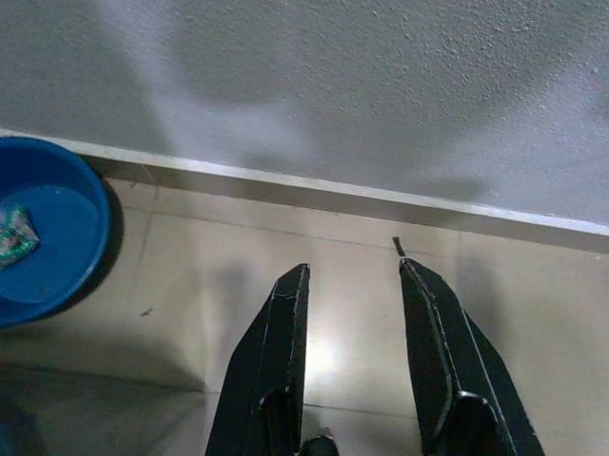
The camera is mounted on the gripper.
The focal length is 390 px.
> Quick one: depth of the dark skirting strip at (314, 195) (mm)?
663 millimeters.
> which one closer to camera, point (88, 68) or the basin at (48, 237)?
Pretty sure it's point (88, 68).
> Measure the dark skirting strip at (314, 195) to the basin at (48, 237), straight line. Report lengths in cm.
My estimate is 47 centimeters.
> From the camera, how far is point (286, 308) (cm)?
It's 9 centimeters away.
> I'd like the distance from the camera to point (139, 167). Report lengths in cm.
About 64 centimeters from the camera.
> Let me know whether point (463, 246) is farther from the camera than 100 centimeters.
Nope
